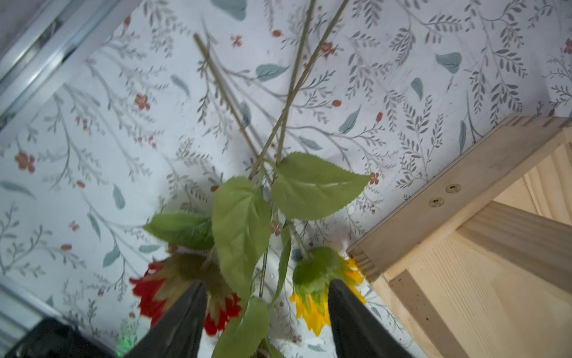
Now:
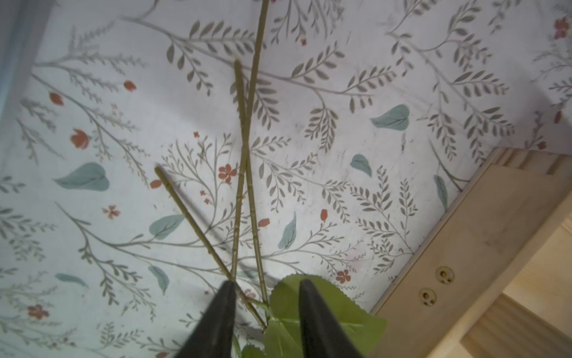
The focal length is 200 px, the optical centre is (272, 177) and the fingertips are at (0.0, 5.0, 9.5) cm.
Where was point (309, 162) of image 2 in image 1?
[384, 68]
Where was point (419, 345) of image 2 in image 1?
[422, 231]
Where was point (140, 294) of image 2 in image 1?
[224, 123]
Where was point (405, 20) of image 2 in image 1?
out of view
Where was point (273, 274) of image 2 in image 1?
[325, 152]
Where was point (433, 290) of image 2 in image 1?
[441, 198]
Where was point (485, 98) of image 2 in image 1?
[511, 75]
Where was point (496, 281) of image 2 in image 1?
[493, 186]
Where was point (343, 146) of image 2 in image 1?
[410, 67]
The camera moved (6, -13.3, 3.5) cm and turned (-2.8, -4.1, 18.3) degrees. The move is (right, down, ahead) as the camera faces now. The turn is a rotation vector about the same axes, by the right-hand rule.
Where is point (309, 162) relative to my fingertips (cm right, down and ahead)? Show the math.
In image 1: (384, 68)
Lens distortion: small
Without the rotation = (384, 68) rotated by (2.8, 4.1, -18.3) degrees = (362, 16)
Shift in y = 16 - 162 = -146 px
Pixels from centre = 16 - 177 = -161 px
Depth = (focal length * move down - pixels from centre * move ahead) / shift = (200 * (-13.3) - (-161) * 3.5) / (-146) = (-2660 - (-563.5)) / (-146) = -2096.5 / (-146) = 14.4 cm
Right of the camera = (x - centre x) * depth / focal length = (309 - 272) * 14.4 / 200 = 2.7 cm
Down from the camera = (y - centre y) * depth / focal length = (162 - 177) * 14.4 / 200 = -1.1 cm
Offset = (right, down, depth) - fingertips = (2.7, -1.1, 14.4) - (0.0, 5.0, 9.5) = (2.7, -6.1, 4.9) cm
Between the fingers? no
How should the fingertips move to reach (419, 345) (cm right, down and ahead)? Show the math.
In image 1: (422, 231)
Lens distortion: small
Without the rotation = (422, 231) rotated by (2.8, 4.1, -18.3) degrees = (453, 169)
Shift in y = 169 - 345 = -176 px
Pixels from centre = 169 - 177 = -8 px
Depth = (focal length * move down - pixels from centre * move ahead) / shift = (200 * (-13.3) - (-8) * 3.5) / (-176) = (-2660 - (-28)) / (-176) = -2632 / (-176) = 15.0 cm
Right of the camera: about 11.2 cm
Down from the camera: about 11.9 cm
Offset = (right, down, depth) - fingertips = (11.2, 11.9, 15.0) - (0.0, 5.0, 9.5) = (11.2, 6.9, 5.5) cm
Between the fingers? no
